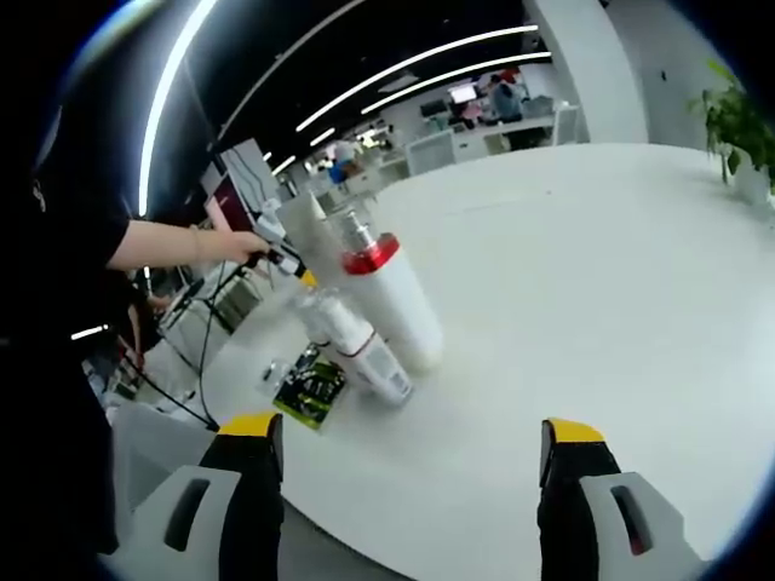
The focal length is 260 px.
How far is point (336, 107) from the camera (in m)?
3.90
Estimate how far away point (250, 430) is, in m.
0.08
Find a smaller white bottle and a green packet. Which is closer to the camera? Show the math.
Smaller white bottle: pixel (367, 357), depth: about 17.7 cm
Green packet: pixel (313, 384), depth: about 28.3 cm
Comparison: 17.7 < 28.3
Answer: smaller white bottle
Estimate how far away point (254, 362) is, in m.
0.39
